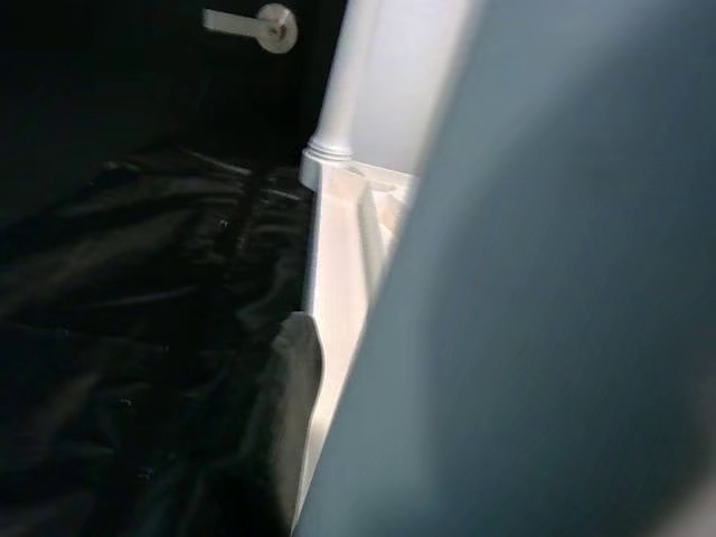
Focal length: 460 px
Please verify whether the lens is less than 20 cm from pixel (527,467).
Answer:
Yes
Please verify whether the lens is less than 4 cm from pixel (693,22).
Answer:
No
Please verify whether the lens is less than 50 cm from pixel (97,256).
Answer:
Yes
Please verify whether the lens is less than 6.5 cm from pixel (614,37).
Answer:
No
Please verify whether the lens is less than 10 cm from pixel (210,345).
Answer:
No
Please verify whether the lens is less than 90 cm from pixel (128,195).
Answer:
Yes
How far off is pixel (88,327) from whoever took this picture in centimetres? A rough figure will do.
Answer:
About 24 cm
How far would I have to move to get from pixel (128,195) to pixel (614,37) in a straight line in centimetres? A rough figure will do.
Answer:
About 39 cm
